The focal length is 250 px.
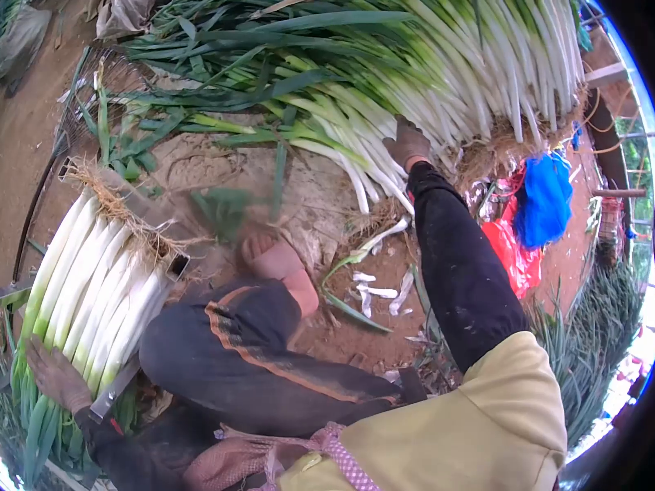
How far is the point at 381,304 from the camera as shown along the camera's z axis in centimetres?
73.2

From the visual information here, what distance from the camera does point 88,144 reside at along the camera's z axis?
48.5 cm

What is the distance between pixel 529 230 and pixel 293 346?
3.254ft

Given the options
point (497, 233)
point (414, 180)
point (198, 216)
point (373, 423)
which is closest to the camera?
point (373, 423)

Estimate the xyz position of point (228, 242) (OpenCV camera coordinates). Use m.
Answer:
(-0.253, -0.008, 0.611)

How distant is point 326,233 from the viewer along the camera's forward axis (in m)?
0.656

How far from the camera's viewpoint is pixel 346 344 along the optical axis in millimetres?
727

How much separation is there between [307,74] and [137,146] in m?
0.490

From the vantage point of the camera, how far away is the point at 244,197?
2.025ft

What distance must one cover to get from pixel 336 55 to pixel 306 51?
0.068m

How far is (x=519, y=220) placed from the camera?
76.6cm

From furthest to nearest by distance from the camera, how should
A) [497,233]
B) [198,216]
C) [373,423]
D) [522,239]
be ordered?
[522,239] > [497,233] > [198,216] > [373,423]

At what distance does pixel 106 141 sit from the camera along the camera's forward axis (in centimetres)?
44.3

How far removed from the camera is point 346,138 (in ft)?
1.884

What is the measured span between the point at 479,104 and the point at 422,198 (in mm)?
324

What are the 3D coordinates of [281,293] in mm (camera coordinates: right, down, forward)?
(-80, 86, 437)

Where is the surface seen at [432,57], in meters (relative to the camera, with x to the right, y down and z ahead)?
(0.261, -0.419, 0.418)

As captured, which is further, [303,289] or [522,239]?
[522,239]

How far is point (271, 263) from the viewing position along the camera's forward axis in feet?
1.916

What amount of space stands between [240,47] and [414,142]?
433 mm

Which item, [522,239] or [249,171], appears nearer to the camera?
[249,171]

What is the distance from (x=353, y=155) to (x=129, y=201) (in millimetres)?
508

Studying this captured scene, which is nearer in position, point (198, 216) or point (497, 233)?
point (198, 216)
